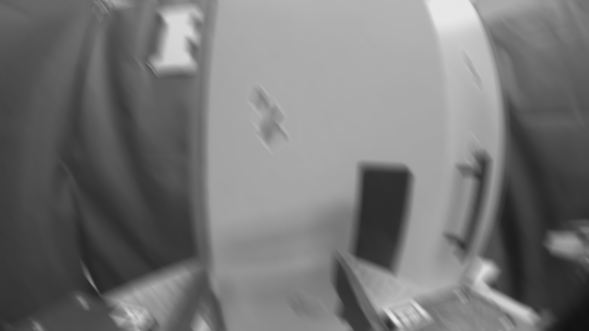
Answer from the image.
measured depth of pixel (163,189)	80 cm
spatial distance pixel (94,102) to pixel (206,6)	78 cm
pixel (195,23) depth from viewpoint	79 cm
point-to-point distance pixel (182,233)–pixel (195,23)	97 cm
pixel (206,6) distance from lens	26 cm
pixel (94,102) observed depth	68 cm
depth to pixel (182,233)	82 cm
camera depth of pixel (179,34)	78 cm
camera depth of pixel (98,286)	68 cm
